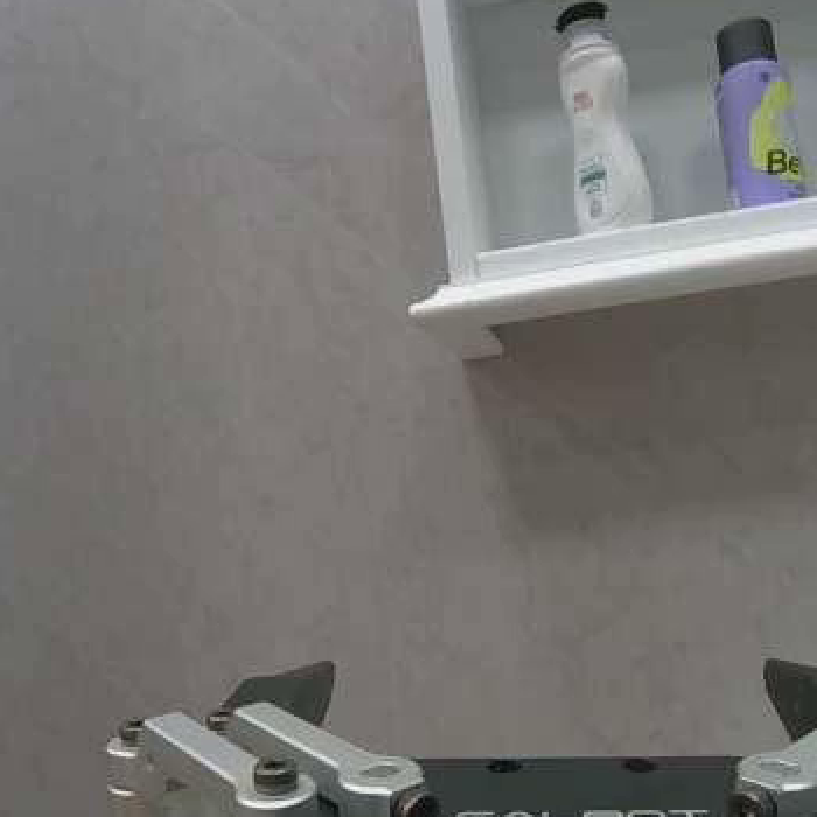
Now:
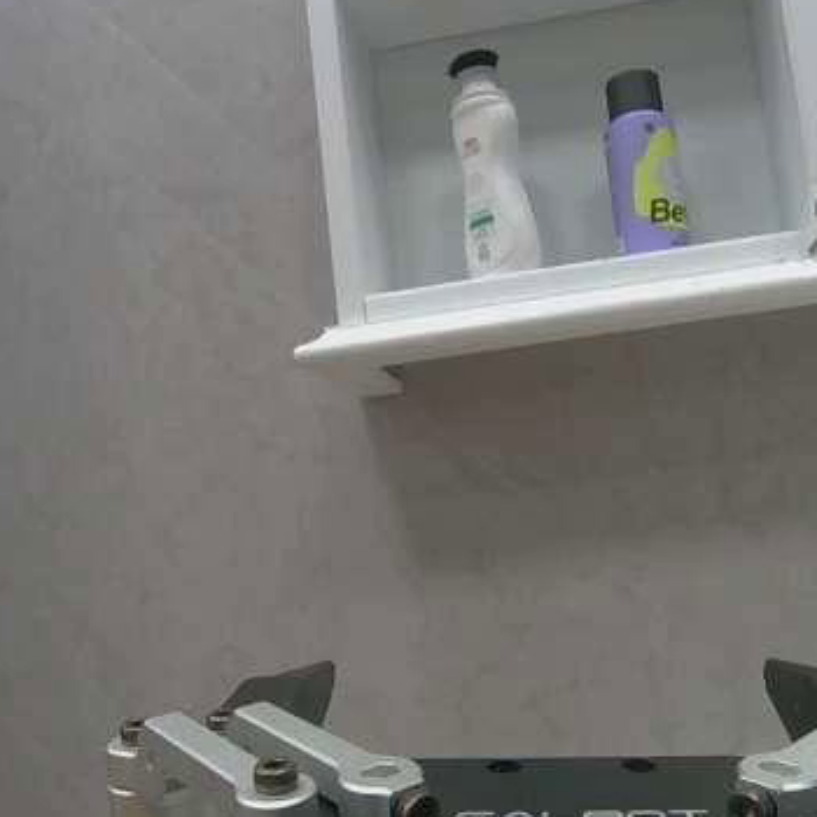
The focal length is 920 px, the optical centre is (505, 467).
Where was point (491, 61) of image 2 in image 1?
[600, 14]
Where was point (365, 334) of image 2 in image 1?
[476, 292]
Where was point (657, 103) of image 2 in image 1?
[770, 53]
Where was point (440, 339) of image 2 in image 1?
[555, 296]
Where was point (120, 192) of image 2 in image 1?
[216, 158]
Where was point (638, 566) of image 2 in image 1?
[746, 527]
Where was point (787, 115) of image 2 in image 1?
out of view
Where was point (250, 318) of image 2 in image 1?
[349, 282]
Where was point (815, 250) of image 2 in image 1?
out of view
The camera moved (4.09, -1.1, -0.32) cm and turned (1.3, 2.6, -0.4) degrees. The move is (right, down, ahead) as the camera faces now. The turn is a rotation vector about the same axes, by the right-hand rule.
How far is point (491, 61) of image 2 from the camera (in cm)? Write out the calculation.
Match in image 1: (600, 14)
Lens distortion: small
With the camera's turn undone = (600, 14) rotated by (-1.3, -2.6, 0.4) degrees = (560, 42)
Disparity in x = 560 - 491 = 69 px
Pixels from centre = 560 - 505 = 55 px
Depth = (focal length × move right - pixels from centre × move ahead) / disparity = (920 × 4.09 - 55 × (-0.32)) / 69 = (3762.8 - (-17.6)) / 69 = 3780.4 / 69 = 54.8 cm
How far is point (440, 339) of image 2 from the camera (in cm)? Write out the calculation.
Match in image 1: (555, 296)
Lens distortion: small
With the camera's turn undone = (555, 296) rotated by (-1.3, -2.6, 0.4) degrees = (514, 318)
Disparity in x = 514 - 440 = 74 px
Pixels from centre = 514 - 505 = 9 px
Depth = (focal length × move right - pixels from centre × move ahead) / disparity = (920 × 4.09 - 9 × (-0.32)) / 74 = (3762.8 - (-2.88)) / 74 = 3765.68 / 74 = 50.9 cm
